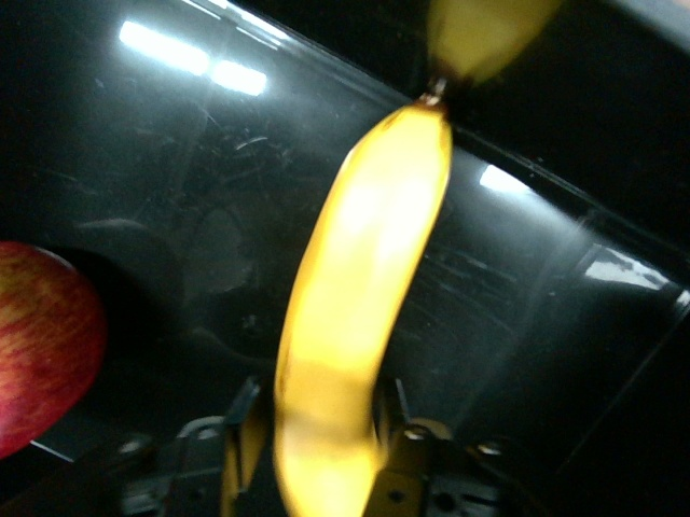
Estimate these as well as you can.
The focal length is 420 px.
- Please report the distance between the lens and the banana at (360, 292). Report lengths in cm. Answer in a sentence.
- It's 12.8 centimetres away.
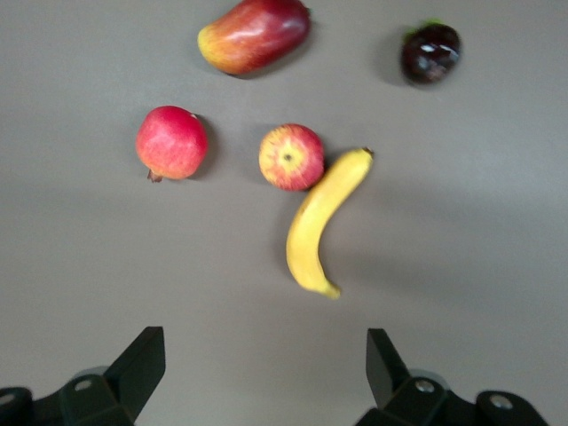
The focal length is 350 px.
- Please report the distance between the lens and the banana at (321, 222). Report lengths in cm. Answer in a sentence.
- It's 40.1 centimetres away.
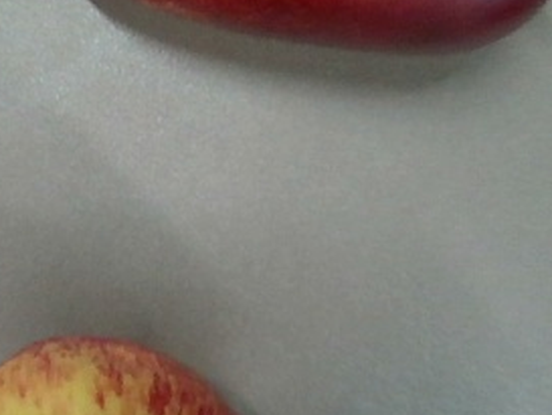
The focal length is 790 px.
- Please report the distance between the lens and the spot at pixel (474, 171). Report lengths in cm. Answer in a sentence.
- It's 20.2 centimetres away.
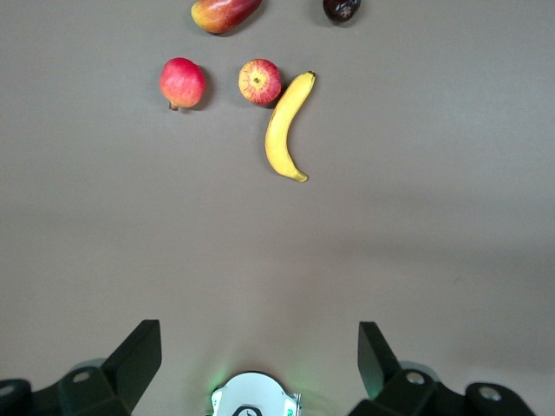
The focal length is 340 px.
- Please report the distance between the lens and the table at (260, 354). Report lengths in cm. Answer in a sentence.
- It's 73.0 centimetres away.
